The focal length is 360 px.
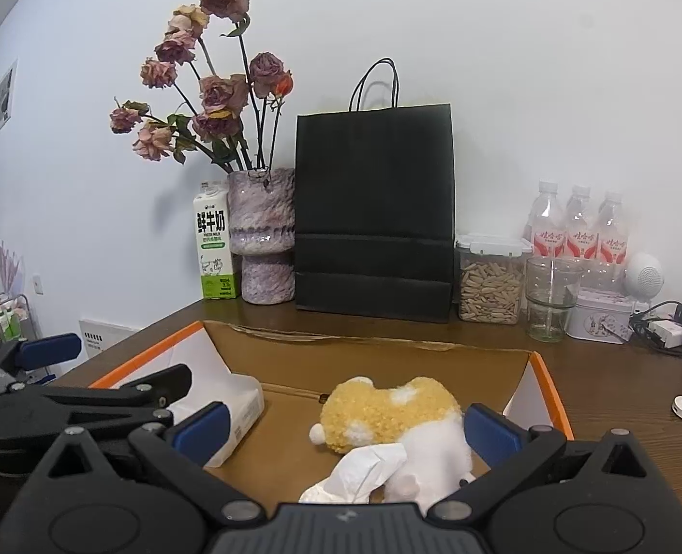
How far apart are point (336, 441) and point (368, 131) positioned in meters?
0.44

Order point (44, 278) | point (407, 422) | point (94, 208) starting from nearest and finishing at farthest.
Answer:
point (407, 422) → point (94, 208) → point (44, 278)

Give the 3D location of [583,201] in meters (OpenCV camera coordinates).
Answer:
(0.407, -0.141, 0.502)

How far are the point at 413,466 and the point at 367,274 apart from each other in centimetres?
39.3

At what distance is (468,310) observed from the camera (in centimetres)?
52.7

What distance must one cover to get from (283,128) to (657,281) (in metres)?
0.74

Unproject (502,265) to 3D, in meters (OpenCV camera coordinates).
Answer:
(0.236, -0.022, 0.494)

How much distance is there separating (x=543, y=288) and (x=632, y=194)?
0.28 metres

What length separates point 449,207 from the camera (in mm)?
494

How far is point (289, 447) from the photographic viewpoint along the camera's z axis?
268 mm

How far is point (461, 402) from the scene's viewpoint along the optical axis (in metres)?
0.30

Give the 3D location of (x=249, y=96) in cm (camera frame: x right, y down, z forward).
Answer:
(-15.3, -30.7, 53.8)

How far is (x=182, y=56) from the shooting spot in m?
0.44

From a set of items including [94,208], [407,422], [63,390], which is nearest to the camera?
[63,390]

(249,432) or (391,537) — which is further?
(249,432)

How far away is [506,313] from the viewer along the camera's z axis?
0.51 metres

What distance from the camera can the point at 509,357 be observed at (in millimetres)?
275

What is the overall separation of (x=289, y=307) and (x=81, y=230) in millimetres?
881

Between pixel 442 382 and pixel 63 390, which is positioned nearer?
pixel 63 390

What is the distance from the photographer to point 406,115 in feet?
1.61

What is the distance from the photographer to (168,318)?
0.59 m

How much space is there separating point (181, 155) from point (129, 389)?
54.5 cm

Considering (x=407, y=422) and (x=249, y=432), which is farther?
(x=249, y=432)
